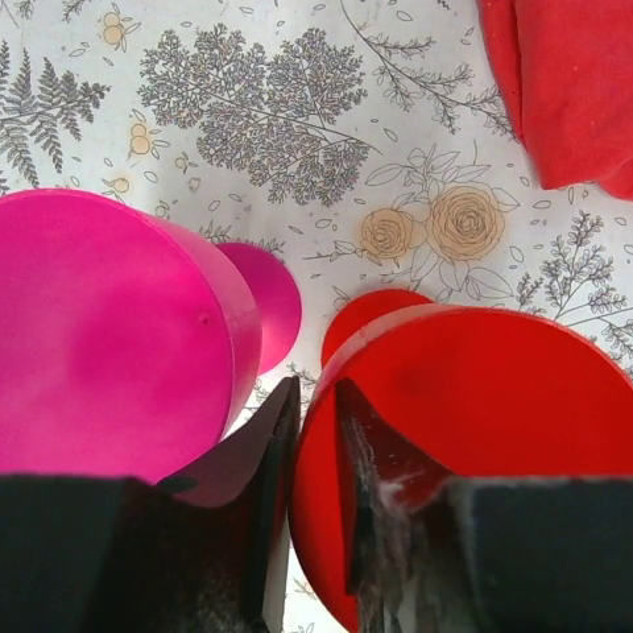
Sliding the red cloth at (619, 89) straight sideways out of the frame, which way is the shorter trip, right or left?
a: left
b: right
b
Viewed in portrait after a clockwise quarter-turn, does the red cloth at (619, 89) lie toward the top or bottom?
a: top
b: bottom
b
